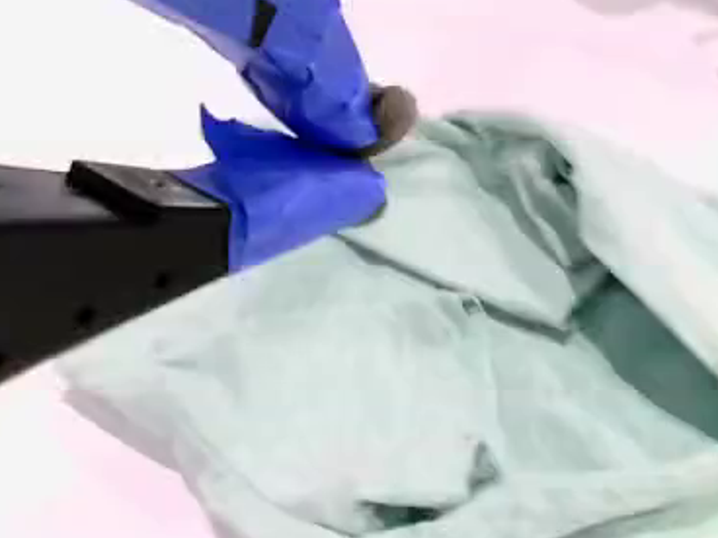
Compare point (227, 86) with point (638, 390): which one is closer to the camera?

point (638, 390)

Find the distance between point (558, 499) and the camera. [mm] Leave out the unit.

150

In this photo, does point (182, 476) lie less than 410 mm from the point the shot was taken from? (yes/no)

yes

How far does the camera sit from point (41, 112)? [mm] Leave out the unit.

342

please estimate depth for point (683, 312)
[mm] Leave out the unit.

161

